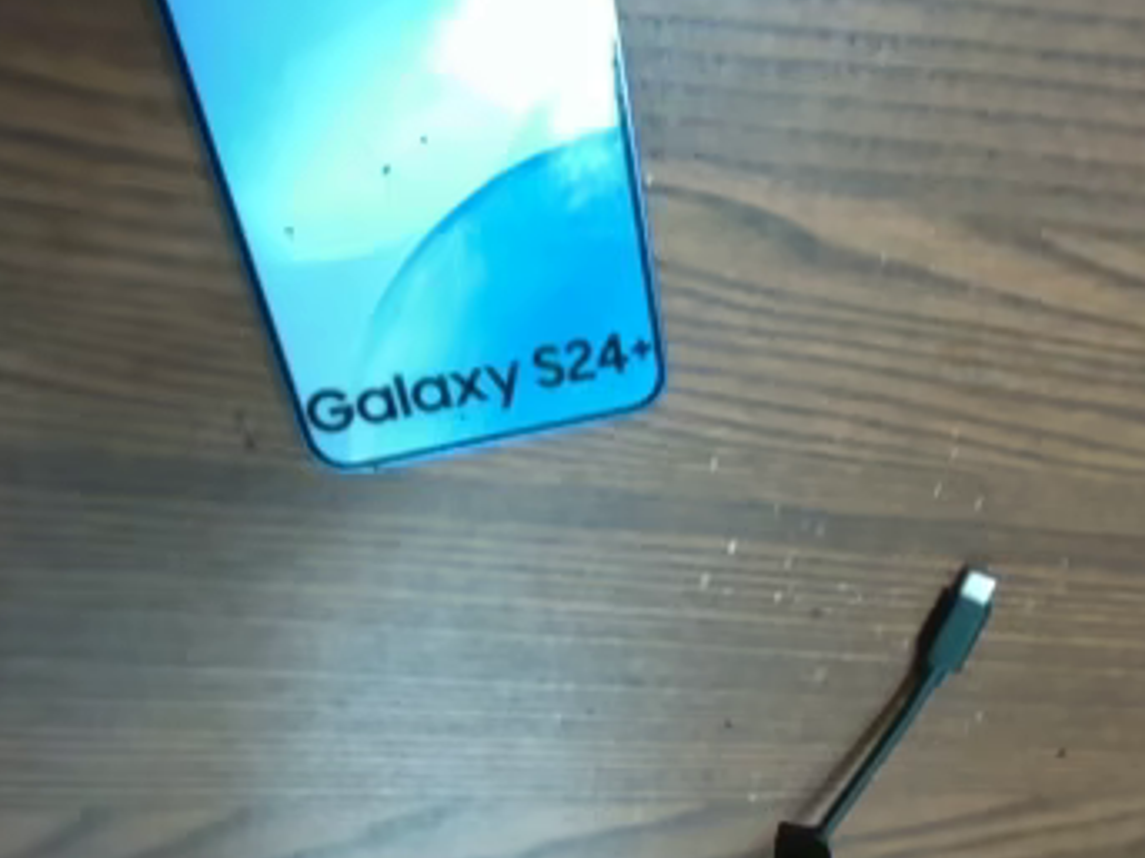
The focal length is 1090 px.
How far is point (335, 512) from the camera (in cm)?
23.3
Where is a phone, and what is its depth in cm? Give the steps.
Location: (405, 88)
Endpoints: (236, 222), (635, 163)
Size in pixels = sqrt((635 - 236)**2 + (222 - 163)**2) = 403 px
Physical size ~ 7.3 cm
Depth = focal length * physical size / size in pixels = 1090 * 7.3 / 403 = 19.7 cm
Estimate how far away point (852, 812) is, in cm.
31.6
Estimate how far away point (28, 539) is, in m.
0.22
